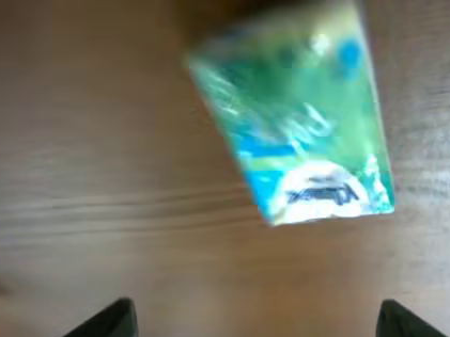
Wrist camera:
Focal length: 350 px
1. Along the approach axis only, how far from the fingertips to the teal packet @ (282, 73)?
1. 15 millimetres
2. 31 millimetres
2
